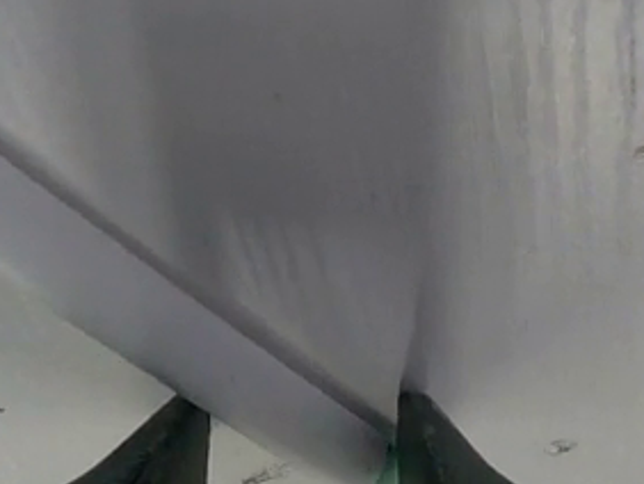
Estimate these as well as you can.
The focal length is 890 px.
* **closer to viewer the point at 247,389 vs the point at 419,44:** The point at 419,44.
* **the point at 220,213 → the point at 588,256 length:** 5.3 cm.
* **depth reading for the point at 220,213:** 12.4 cm.
* **distance from camera to the point at 588,256:** 12.6 cm.
* **the point at 19,234 range from camera:** 12.8 cm.
* **the point at 642,416 distance from lens:** 14.7 cm.
* **the point at 247,389 to the point at 19,234 straight line:** 4.4 cm.
* **the point at 26,42 z-depth:** 10.9 cm.
